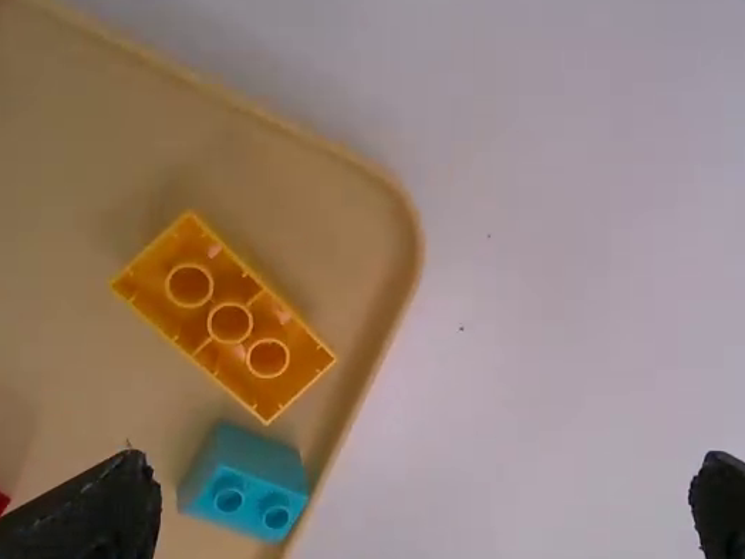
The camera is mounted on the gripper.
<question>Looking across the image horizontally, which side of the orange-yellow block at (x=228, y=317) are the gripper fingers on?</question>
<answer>Right.</answer>
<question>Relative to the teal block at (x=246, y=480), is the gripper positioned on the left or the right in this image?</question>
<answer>Right.</answer>
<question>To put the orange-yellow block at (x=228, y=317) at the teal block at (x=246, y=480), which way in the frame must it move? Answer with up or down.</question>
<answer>Down.</answer>
